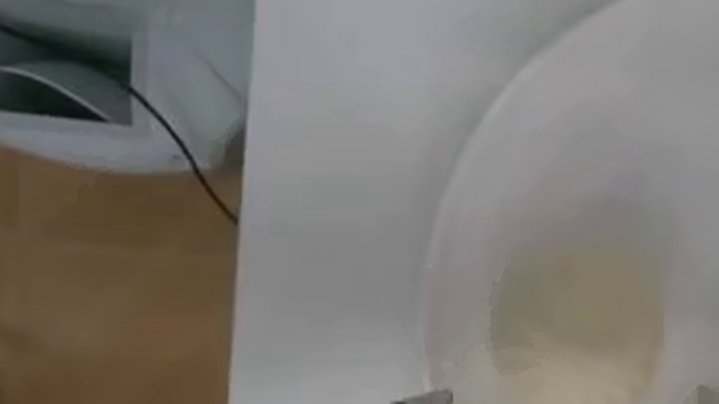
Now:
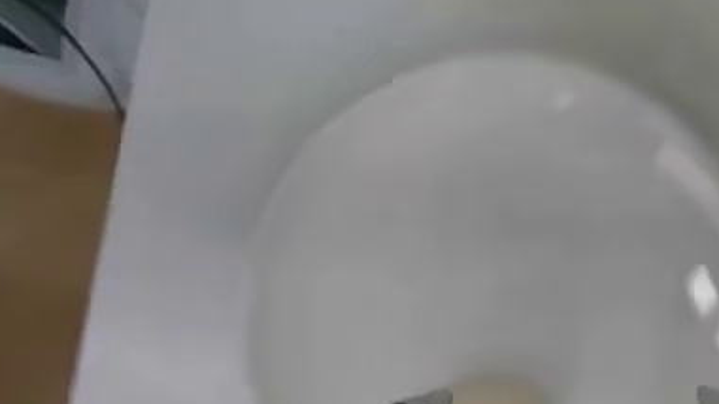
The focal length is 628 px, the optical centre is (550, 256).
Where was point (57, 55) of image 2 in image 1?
[128, 120]
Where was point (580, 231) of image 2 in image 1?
out of view
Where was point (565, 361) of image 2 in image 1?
out of view
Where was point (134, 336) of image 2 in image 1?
[287, 402]
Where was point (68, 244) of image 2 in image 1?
[153, 318]
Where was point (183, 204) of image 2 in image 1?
[328, 229]
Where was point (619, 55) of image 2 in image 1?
out of view
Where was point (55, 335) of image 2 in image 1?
out of view
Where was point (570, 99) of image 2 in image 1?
out of view
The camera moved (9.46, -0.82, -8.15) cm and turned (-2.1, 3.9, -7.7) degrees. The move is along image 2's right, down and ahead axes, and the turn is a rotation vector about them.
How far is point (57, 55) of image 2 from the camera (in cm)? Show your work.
In image 1: (128, 120)
Lens distortion: small
Without the rotation = (128, 120) rotated by (2.1, -3.9, 7.7) degrees = (83, 26)
Shift in y = 26 - 55 = -29 px
Pixels from centre = 26 - 256 = -230 px
Depth = (focal length × move down - pixels from centre × move ahead) / shift = (628 × (-0.82) - (-230) × (-8.15)) / (-29) = (-514.96 - 1874.5) / (-29) = -2389.46 / (-29) = 82.4 cm
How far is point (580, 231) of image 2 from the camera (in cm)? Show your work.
In image 1: out of view, so can't triangulate
Estimated depth ≈ 39.9 cm
